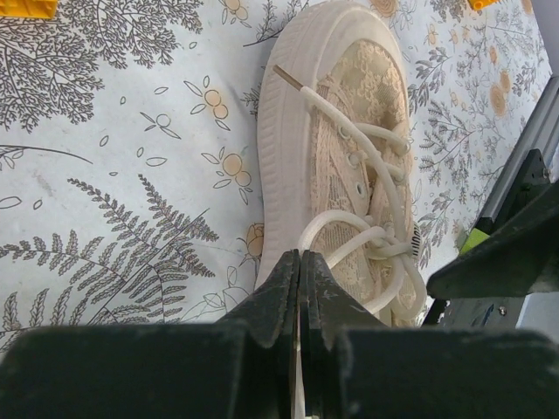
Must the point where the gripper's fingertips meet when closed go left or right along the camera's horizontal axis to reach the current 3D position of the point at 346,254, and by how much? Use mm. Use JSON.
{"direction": "right", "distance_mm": 19}

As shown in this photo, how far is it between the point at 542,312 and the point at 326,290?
0.492 m

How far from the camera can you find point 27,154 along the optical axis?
0.509 ft

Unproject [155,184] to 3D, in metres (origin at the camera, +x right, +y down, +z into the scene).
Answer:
(-0.058, -0.012, 0.183)

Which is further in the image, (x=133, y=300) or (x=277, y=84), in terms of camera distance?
(x=277, y=84)

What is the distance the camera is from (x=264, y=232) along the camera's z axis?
8.52 inches

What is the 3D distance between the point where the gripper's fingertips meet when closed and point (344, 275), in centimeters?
2.5

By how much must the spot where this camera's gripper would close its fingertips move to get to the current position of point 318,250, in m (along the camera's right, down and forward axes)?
(0.007, -0.002, 0.015)

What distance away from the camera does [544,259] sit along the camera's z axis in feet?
0.529

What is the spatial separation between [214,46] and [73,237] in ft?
0.400

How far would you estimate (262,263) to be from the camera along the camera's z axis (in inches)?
8.19

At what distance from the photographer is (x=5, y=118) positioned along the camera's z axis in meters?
0.152

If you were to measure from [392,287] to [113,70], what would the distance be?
0.161 m

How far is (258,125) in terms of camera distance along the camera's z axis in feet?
0.696

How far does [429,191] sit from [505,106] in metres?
0.218

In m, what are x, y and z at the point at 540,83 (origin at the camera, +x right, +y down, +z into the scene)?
(0.388, -0.188, 0.525)

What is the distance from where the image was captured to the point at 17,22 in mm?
158

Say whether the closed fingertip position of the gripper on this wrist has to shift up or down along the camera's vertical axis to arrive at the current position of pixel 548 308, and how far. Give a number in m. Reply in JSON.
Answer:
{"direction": "down", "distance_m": 0.111}

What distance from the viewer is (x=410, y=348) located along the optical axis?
0.031m

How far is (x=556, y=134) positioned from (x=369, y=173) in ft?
1.721

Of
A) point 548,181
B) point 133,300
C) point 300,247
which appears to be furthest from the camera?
point 548,181

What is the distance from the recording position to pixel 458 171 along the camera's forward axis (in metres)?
0.357

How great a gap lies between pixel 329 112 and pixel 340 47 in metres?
0.043

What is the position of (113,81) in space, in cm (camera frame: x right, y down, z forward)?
(-7.5, -5.8, 17.6)

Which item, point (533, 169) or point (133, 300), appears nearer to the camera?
point (133, 300)

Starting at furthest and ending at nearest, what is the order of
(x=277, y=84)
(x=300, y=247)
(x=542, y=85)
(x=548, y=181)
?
(x=542, y=85) > (x=548, y=181) > (x=277, y=84) > (x=300, y=247)

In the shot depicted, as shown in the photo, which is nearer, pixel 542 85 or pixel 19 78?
pixel 19 78
